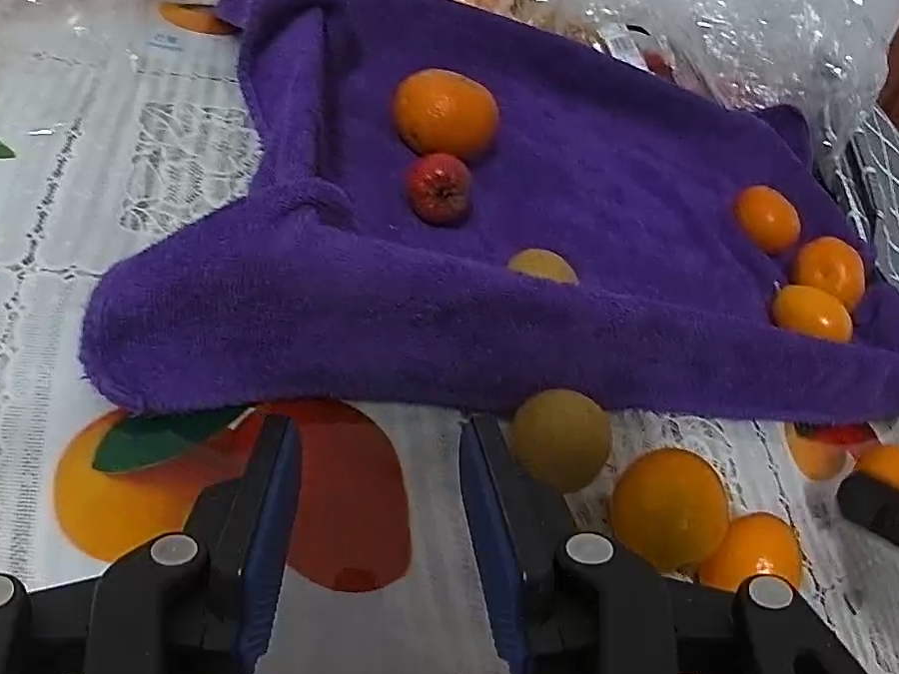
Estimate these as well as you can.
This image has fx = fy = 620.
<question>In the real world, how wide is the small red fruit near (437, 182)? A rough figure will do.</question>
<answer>about 2 centimetres</answer>
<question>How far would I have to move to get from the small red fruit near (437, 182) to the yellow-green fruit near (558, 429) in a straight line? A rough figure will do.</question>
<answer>about 9 centimetres</answer>
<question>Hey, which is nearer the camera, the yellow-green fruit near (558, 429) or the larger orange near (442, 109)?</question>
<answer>the yellow-green fruit</answer>
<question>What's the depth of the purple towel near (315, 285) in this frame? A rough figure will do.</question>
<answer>about 14 centimetres</answer>
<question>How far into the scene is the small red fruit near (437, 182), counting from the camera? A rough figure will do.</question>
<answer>about 20 centimetres</answer>
